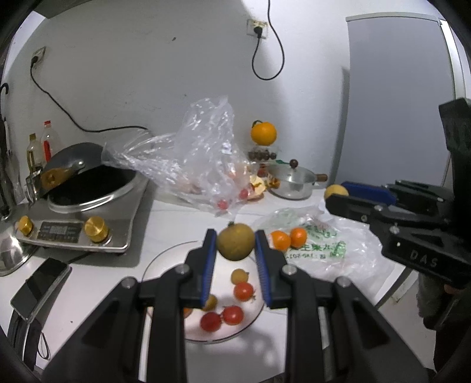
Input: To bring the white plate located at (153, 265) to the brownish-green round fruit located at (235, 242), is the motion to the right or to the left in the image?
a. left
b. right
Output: b
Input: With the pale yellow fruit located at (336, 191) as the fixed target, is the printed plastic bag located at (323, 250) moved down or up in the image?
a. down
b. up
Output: b
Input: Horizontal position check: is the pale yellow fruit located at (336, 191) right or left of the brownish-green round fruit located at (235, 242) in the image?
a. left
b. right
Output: b
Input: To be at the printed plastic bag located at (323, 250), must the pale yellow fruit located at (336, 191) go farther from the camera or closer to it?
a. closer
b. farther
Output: b
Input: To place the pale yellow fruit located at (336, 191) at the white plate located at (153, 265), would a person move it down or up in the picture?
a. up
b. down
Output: b
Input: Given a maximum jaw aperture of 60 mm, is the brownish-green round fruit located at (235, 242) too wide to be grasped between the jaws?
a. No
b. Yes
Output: a
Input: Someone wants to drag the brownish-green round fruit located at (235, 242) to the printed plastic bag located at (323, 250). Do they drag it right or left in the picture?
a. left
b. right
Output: b
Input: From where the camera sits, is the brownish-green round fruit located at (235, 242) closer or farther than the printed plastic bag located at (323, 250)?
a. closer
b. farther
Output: a
